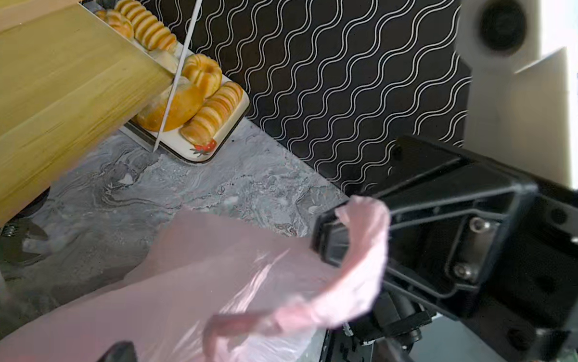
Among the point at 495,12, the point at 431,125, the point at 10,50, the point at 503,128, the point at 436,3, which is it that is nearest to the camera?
the point at 495,12

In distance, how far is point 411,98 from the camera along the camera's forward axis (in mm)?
619

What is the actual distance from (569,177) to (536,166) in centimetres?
1.2

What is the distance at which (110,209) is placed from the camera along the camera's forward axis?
45.4 cm

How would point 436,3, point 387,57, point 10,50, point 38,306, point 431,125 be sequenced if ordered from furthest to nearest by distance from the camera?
point 431,125, point 387,57, point 436,3, point 38,306, point 10,50

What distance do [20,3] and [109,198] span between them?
35.1 cm

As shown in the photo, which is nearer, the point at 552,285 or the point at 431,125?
the point at 552,285

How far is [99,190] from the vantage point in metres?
0.458

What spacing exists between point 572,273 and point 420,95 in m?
0.524

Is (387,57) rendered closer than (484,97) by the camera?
No

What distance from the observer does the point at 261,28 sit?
637 mm

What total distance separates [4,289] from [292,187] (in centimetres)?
48.6

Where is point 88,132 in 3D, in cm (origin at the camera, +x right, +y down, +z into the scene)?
(-21.3, -4.8, 32.0)

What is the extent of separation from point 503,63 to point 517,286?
89mm

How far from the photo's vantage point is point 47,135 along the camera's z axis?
0.296 m

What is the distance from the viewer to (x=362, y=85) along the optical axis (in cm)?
63.7

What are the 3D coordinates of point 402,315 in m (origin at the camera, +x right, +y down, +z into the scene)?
(0.151, 0.170, 0.462)

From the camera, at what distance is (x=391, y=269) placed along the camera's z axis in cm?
14.7

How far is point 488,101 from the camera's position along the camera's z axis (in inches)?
6.43

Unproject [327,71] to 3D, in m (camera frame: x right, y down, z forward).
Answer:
(0.072, -0.202, 0.641)

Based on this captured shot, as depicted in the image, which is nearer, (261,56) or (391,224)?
(391,224)

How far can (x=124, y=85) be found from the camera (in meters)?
0.377
